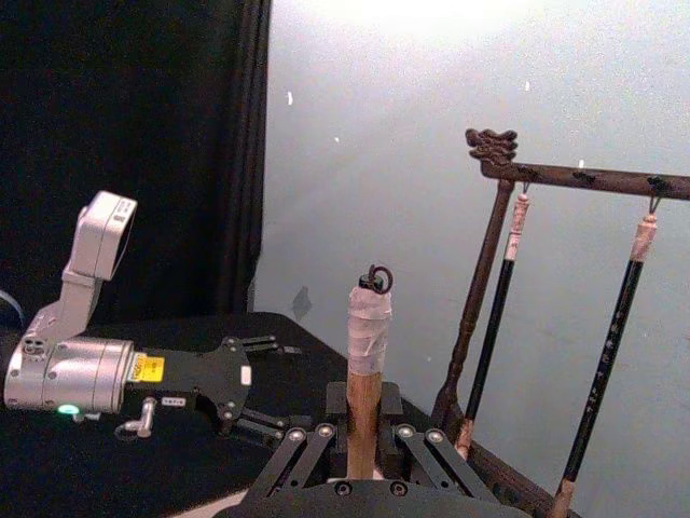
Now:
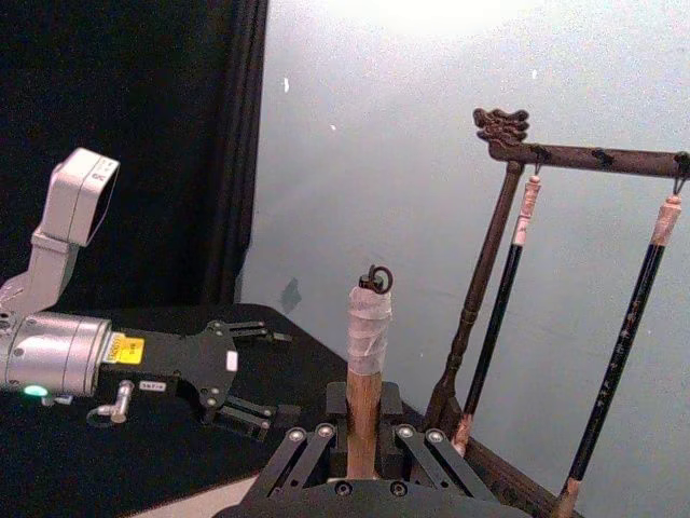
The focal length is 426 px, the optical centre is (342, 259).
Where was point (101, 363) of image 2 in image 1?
[126, 382]
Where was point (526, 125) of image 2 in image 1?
[515, 145]
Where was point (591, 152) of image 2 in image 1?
[574, 172]
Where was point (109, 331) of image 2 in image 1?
[132, 352]
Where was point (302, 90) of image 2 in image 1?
[305, 103]
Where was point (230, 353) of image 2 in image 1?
[243, 368]
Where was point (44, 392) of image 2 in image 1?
[76, 410]
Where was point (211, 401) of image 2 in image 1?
[228, 415]
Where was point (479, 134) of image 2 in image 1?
[471, 153]
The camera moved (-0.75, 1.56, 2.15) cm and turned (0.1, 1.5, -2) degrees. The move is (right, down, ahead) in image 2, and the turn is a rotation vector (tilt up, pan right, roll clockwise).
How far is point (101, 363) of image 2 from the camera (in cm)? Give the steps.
Match in image 1: (126, 382)
Lens distortion: small
Without the rotation = (126, 382) rotated by (-0.1, -1.5, 2) degrees = (107, 377)
Disparity in y = 377 − 363 = 14 px
Pixels from centre = 377 − 259 = 118 px
Depth = (focal length × move down − pixels from centre × move ahead) / disparity = (426 × 1.56 − 118 × 2.15) / 14 = (664.56 − 253.7) / 14 = 410.86 / 14 = 29.3 cm
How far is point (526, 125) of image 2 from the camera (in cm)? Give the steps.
Match in image 1: (515, 145)
Lens distortion: small
Without the rotation = (515, 145) rotated by (-0.1, -1.5, 2) degrees = (506, 153)
Disparity in y = 153 − 125 = 28 px
Pixels from centre = 153 − 259 = -106 px
Depth = (focal length × move down − pixels from centre × move ahead) / disparity = (426 × 1.56 − (-106) × 2.15) / 28 = (664.56 − (-227.9)) / 28 = 892.46 / 28 = 31.9 cm
